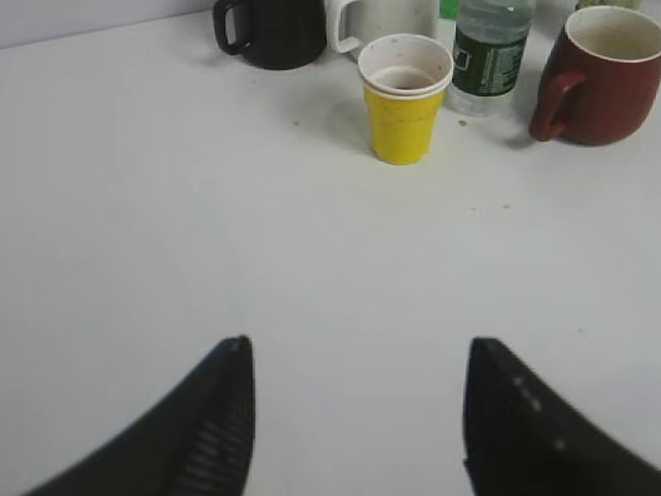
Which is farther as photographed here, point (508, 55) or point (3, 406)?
point (508, 55)

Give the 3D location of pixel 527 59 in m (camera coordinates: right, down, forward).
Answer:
(0.190, -0.182, 0.584)

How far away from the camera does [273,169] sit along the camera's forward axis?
0.498m

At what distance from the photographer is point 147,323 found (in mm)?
407

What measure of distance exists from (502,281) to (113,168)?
1.040 ft

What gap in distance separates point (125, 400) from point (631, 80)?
0.417 metres

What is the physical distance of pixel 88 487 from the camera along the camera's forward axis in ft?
0.238

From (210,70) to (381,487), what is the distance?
414 millimetres

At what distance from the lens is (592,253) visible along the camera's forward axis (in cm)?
43.5

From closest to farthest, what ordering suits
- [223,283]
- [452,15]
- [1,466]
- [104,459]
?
1. [104,459]
2. [1,466]
3. [223,283]
4. [452,15]

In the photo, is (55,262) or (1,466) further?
(55,262)

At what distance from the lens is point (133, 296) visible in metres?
0.421

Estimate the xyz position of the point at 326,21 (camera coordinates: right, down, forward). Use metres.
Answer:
(-0.004, -0.220, 0.590)

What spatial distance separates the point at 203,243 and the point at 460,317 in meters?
0.189

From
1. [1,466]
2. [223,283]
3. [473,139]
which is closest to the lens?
[1,466]

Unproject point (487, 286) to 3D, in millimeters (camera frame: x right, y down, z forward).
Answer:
(107, 26, 420)

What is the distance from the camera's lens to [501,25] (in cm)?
46.8

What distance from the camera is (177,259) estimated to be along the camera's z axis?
1.444ft

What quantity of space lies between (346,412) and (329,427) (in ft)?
0.043

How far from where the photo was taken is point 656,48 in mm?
469

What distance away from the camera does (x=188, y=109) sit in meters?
0.550

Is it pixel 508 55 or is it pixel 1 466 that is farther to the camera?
pixel 508 55

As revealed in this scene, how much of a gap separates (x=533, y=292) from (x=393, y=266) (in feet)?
0.314
